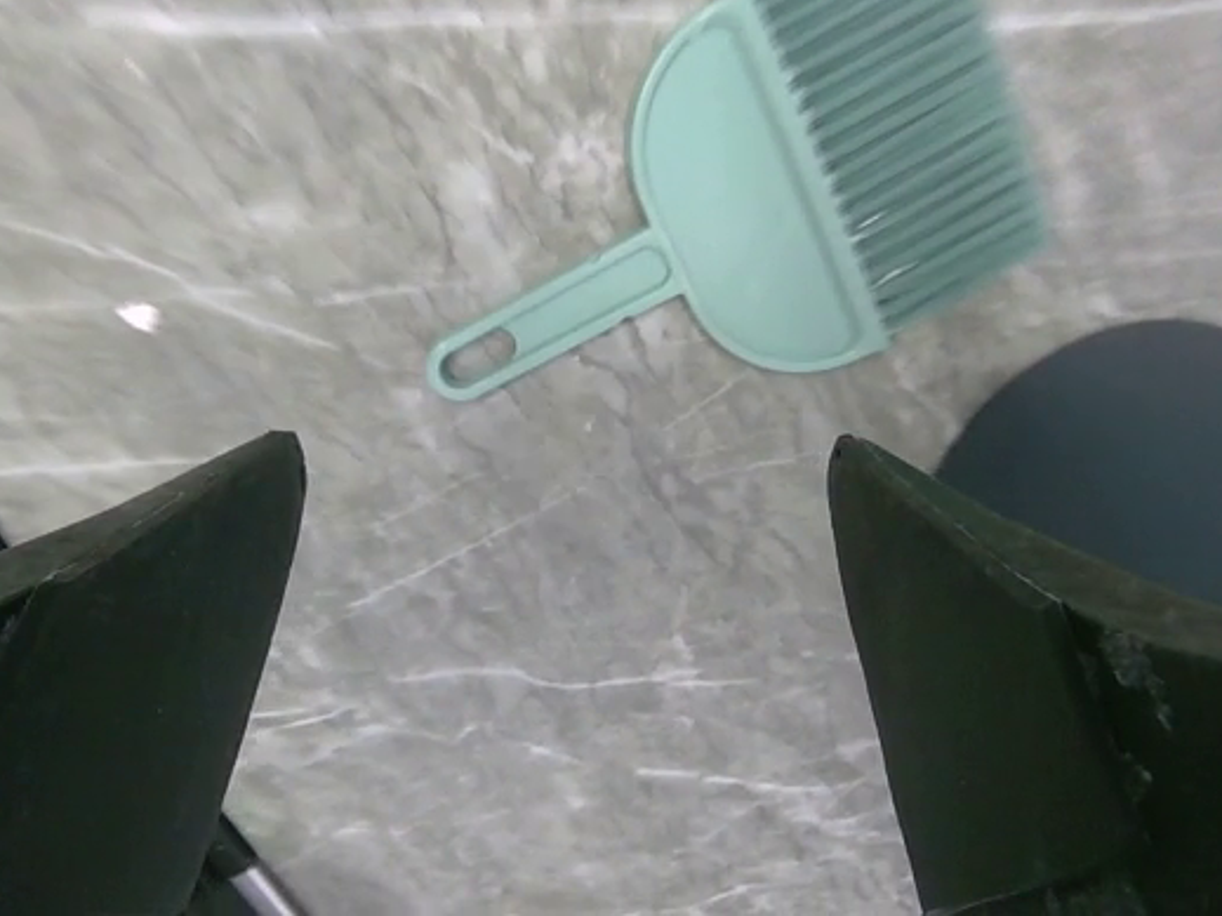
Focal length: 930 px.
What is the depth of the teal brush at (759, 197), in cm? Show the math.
Actual span ≈ 19.9 cm
Edge pixels: (432, 385), (998, 61)
Apparent span = √((998 - 432)² + (385 - 61)²) = 652 px
Depth = focal length · actual span / apparent span = 930 · 19.9 / 652 = 28.4 cm
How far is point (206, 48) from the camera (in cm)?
24.3
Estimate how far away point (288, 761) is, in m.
0.33
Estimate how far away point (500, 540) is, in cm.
31.0
